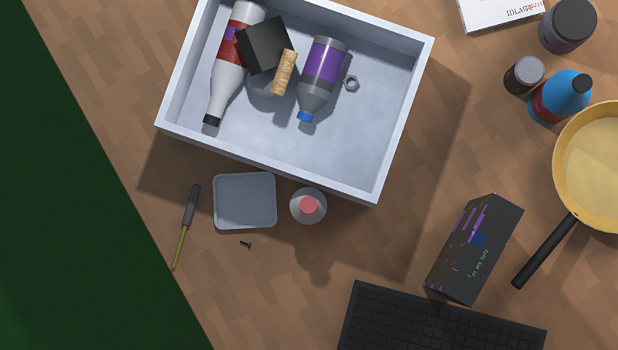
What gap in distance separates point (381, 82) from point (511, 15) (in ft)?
0.87

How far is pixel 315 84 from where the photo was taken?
7.344 feet

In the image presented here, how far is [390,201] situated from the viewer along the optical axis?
229.5 cm

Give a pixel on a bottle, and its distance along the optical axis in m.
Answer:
(560,97), 2.088 m

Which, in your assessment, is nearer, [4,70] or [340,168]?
[340,168]

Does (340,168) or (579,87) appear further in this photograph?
(340,168)

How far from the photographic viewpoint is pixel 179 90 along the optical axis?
2.19 metres

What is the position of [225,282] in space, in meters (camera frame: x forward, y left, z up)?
(2.285, 0.151, -0.195)

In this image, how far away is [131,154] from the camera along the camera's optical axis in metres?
2.30

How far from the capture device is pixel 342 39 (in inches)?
90.94

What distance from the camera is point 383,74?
7.566 feet

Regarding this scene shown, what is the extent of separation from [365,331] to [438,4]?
611mm

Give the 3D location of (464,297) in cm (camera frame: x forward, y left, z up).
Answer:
(197.3, -24.4, -19.1)

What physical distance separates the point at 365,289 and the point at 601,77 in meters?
0.58

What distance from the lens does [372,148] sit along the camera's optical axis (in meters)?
2.30

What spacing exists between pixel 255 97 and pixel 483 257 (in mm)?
564

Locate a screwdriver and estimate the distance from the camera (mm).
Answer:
(187, 218), 2276 mm

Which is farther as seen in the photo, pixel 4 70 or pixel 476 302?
pixel 4 70

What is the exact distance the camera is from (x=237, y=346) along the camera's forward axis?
2278 millimetres
